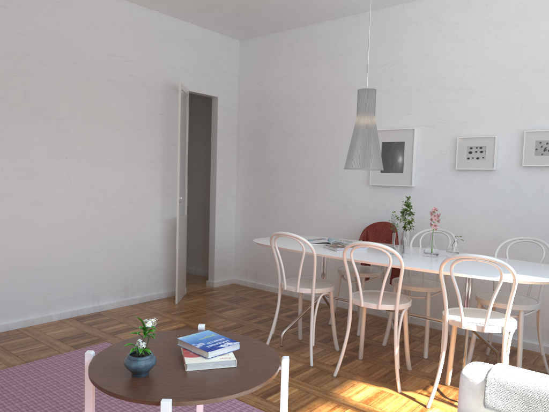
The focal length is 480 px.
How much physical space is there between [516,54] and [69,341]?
4122 mm

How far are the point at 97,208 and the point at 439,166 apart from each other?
3108 millimetres

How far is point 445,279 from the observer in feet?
12.1

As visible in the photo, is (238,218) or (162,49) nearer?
(162,49)

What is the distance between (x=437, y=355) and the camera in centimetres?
356

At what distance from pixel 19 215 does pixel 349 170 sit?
2985 millimetres

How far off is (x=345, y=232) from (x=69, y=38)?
10.1 ft

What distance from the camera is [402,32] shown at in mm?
4336

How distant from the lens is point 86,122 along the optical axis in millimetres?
4240

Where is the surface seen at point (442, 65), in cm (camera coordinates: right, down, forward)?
(145, -129, 412)

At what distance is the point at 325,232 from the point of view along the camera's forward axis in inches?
195

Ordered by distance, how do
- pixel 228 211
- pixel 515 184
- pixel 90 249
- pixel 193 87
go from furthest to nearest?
pixel 228 211
pixel 193 87
pixel 90 249
pixel 515 184

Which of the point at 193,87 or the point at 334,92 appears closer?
the point at 334,92

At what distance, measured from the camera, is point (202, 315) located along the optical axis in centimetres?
441

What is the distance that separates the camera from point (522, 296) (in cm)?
333

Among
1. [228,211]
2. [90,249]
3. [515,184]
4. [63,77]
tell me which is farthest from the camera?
[228,211]

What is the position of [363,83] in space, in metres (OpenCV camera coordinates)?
(0.86, -1.27, 4.61)

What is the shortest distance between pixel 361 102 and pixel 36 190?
2.72 m

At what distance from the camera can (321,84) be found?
16.1 ft

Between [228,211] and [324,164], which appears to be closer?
[324,164]

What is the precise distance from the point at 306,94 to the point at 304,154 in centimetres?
63

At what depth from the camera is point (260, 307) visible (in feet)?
15.6

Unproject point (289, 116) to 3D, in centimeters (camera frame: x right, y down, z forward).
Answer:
(16, -107, 520)
